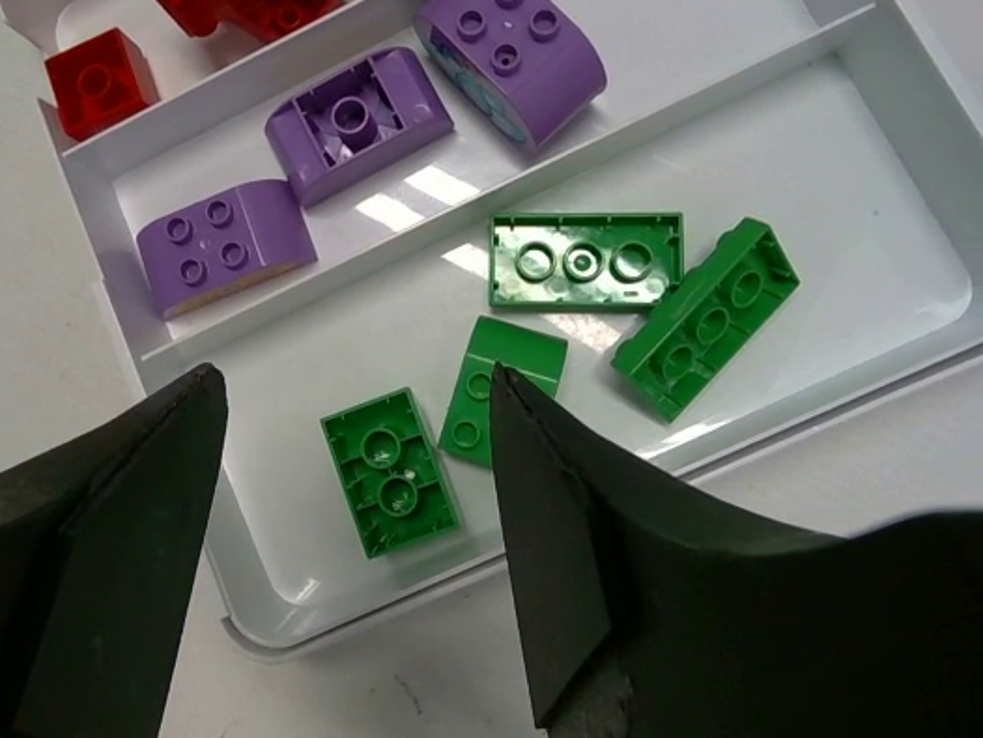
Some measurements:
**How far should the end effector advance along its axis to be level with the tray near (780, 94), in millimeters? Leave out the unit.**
136

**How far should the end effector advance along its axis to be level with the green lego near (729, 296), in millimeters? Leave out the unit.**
66

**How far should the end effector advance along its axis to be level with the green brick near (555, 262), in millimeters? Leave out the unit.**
86

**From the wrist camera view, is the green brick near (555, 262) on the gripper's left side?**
nope

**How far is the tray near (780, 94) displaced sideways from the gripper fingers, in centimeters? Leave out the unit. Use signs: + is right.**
14.3

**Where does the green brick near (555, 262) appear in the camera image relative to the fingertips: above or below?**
above

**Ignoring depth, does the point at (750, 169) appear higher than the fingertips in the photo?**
yep

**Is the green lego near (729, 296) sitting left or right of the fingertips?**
right

